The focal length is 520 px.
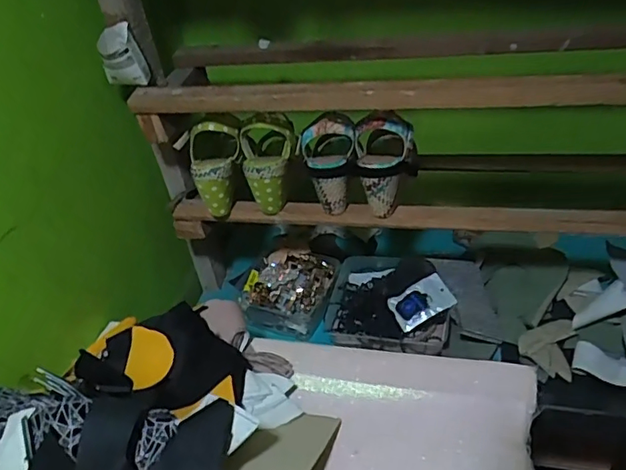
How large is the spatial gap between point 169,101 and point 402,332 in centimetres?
49.6

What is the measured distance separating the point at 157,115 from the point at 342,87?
26.2 cm

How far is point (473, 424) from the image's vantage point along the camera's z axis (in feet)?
2.046

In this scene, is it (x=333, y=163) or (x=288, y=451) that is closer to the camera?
(x=288, y=451)

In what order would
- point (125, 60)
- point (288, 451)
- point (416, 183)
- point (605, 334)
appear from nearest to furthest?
point (288, 451)
point (125, 60)
point (605, 334)
point (416, 183)

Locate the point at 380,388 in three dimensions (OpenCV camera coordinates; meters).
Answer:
(0.086, 0.196, 0.668)

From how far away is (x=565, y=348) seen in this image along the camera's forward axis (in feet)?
2.688

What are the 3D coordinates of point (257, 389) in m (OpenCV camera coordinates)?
(-0.069, 0.193, 0.652)

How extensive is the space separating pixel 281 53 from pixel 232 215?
254 mm

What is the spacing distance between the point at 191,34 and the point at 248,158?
0.271 meters

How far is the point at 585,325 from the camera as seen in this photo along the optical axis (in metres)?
0.809

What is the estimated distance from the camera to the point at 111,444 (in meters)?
0.485

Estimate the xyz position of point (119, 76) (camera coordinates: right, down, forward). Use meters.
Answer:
(-0.266, -0.218, 0.718)

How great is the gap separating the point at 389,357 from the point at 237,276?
490 mm

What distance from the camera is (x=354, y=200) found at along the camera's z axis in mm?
758

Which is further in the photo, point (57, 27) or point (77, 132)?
point (77, 132)

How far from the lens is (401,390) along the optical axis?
0.665 meters

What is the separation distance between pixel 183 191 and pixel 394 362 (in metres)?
0.454

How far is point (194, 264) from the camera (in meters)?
0.998

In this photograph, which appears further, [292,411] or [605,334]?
[605,334]

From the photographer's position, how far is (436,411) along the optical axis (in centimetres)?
64.0

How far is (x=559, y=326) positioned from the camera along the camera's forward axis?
831mm

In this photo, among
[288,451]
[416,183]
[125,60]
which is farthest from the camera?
[416,183]
